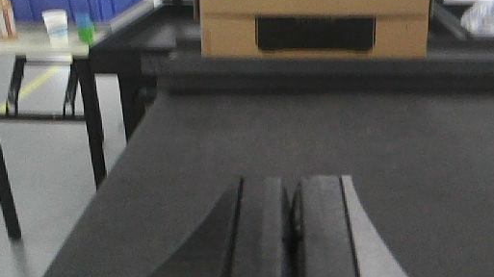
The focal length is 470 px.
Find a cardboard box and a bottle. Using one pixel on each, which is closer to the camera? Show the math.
Cardboard box: pixel (343, 4), depth ≈ 93.0 cm
Bottle: pixel (0, 9), depth ≈ 135.9 cm
Compare the depths: 93.0 < 135.9
Answer: cardboard box
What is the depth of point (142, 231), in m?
0.581
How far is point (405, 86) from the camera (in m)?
0.968
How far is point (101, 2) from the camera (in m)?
1.471
